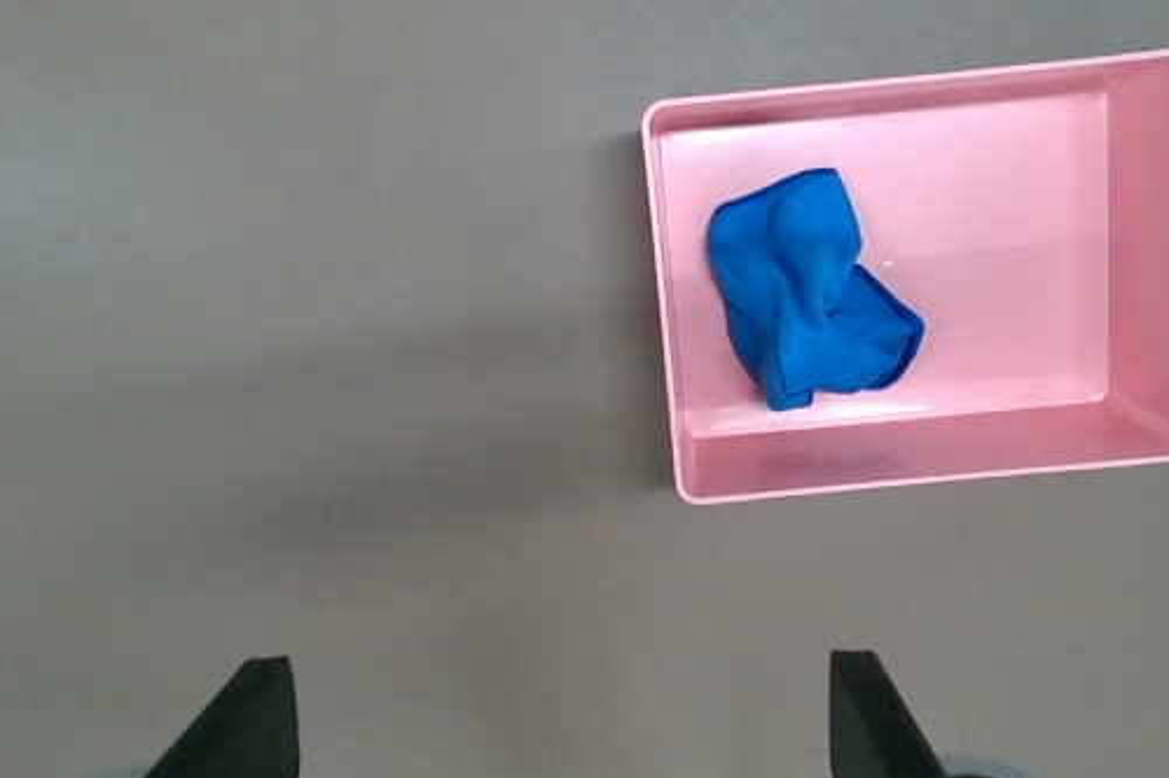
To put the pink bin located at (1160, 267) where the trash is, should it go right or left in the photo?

Left.

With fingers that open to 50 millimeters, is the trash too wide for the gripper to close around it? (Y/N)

Y.

